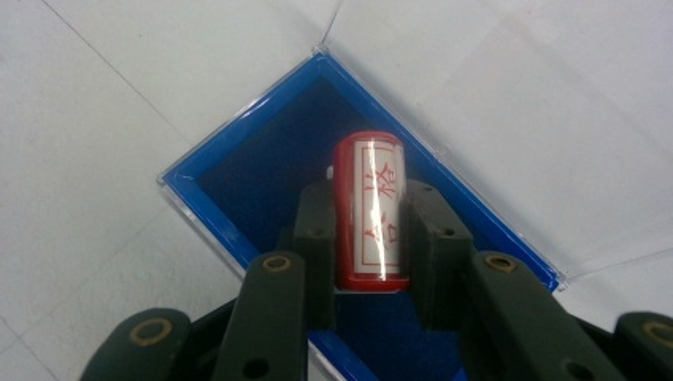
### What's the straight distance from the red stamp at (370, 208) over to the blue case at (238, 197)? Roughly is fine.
6 centimetres

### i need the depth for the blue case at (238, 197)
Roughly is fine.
13 centimetres

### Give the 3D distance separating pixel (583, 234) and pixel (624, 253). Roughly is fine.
2 centimetres

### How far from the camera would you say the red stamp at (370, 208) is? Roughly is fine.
9 centimetres

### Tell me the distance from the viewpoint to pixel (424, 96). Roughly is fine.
16 centimetres

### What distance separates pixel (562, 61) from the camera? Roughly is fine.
18 centimetres

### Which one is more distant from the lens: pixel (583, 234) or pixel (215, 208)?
pixel (583, 234)

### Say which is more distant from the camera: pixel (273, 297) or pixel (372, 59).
pixel (372, 59)

